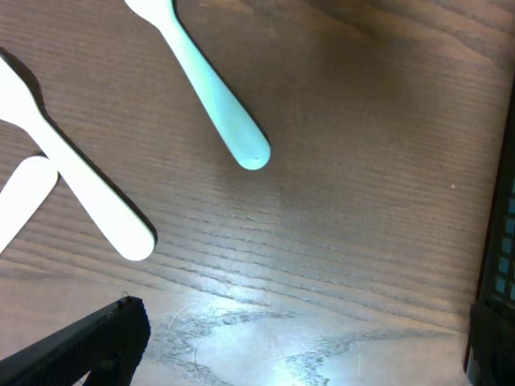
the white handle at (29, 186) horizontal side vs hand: Left.
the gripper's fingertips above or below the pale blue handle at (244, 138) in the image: Below.
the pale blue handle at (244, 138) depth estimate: 21 cm.
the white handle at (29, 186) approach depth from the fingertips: 12 cm.
